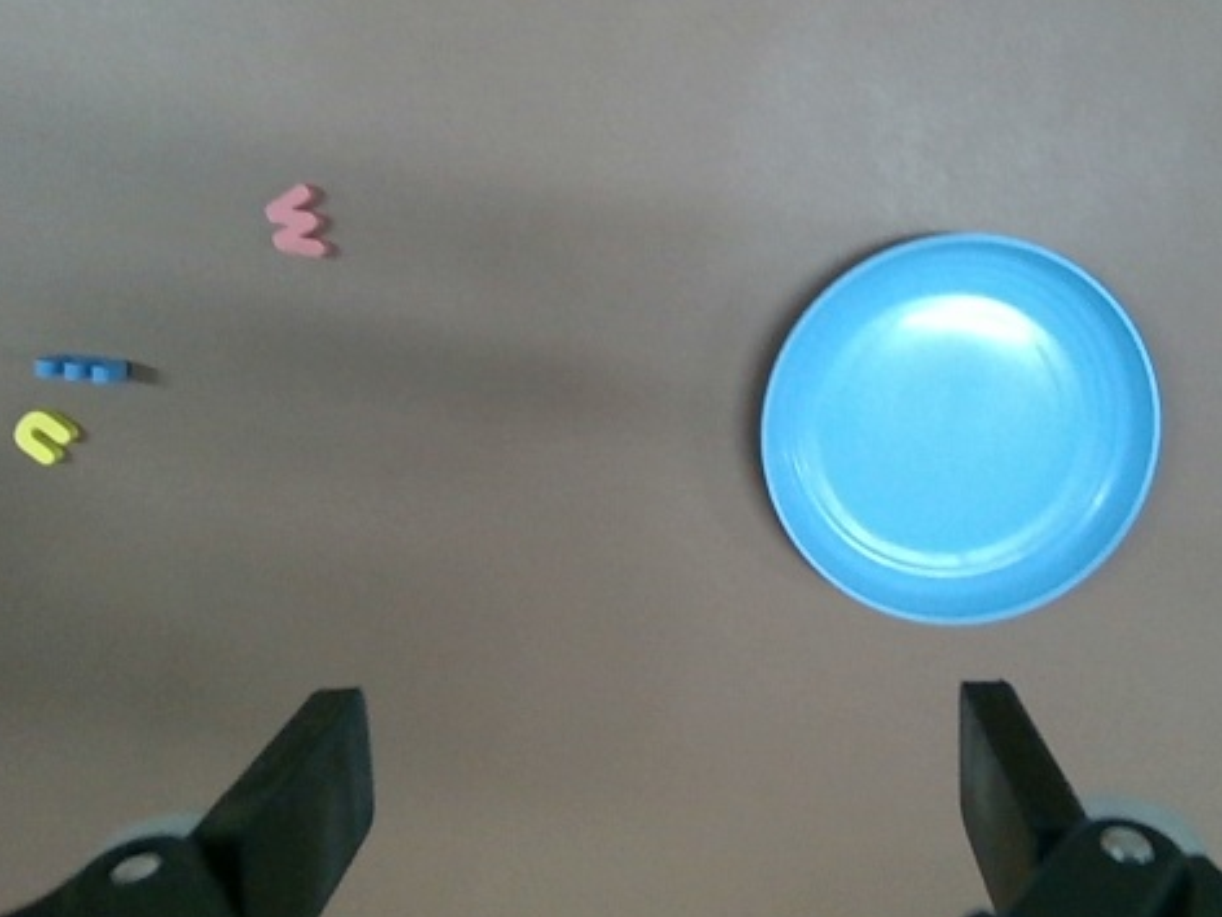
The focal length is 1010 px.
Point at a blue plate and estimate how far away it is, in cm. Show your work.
Location: (961, 413)
Opposite edges: (762, 428), (1158, 428)
Apparent size = 1158 - 762 = 396 px
Real size ≈ 19.7 cm
Distance from the camera = focal length · real size / apparent size = 1010 · 19.7 / 396 = 50.2 cm
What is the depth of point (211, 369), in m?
0.509
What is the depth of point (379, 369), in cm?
50.9
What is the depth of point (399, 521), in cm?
52.1
